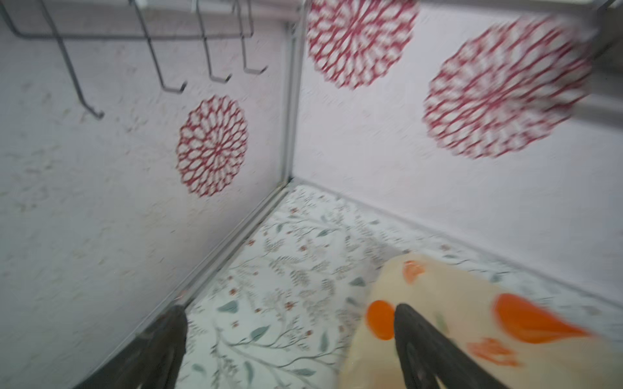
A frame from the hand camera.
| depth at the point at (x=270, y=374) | 28.3 cm |
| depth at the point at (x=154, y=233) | 32.1 cm |
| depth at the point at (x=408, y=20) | 38.3 cm |
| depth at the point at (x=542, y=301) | 40.7 cm |
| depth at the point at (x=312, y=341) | 31.6 cm |
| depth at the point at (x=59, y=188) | 20.8 cm |
